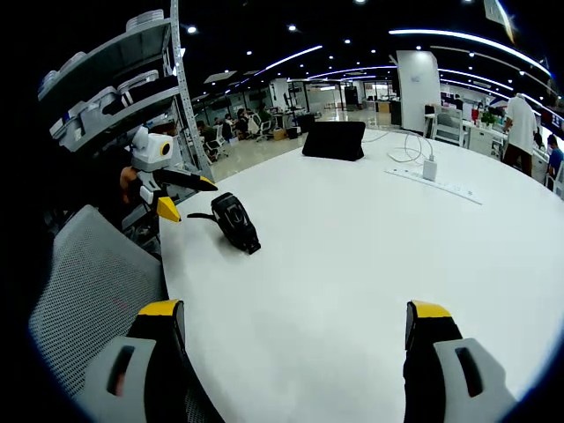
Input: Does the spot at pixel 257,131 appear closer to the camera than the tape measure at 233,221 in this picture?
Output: no
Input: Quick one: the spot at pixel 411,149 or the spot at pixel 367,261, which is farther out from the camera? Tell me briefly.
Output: The spot at pixel 411,149 is the more distant one.
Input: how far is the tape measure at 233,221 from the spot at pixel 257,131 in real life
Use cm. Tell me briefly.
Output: Around 488cm.
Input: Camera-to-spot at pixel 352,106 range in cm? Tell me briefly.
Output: Close to 495cm.
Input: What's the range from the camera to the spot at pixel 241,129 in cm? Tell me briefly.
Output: 475cm from the camera.
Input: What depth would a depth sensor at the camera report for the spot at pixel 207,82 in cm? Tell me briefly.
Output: Around 429cm.
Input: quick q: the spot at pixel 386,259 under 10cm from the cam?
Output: no
